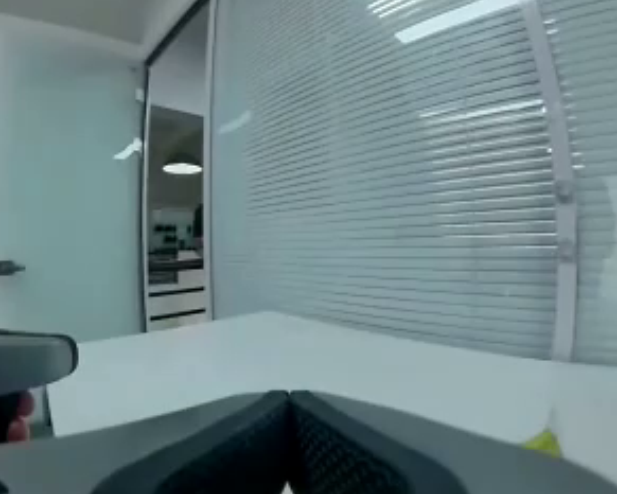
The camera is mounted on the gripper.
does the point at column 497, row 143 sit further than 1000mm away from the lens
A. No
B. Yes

A

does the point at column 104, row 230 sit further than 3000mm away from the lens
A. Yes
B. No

B

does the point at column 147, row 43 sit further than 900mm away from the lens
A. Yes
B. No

A

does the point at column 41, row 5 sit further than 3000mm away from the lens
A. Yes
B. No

B

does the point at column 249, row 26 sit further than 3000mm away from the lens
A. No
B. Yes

A

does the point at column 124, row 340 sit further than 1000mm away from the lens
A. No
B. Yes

A

